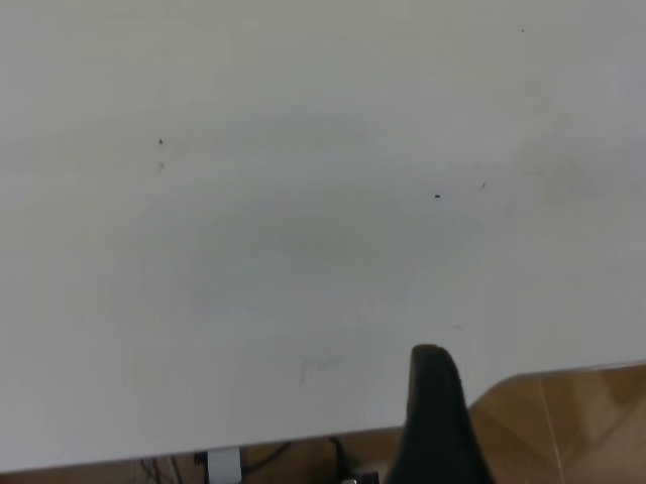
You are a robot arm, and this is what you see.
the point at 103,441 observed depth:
0.399 m
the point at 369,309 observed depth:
0.427 m
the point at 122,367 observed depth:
0.414 m
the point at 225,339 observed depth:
0.420 m
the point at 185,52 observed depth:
0.497 m
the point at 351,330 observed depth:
0.422 m
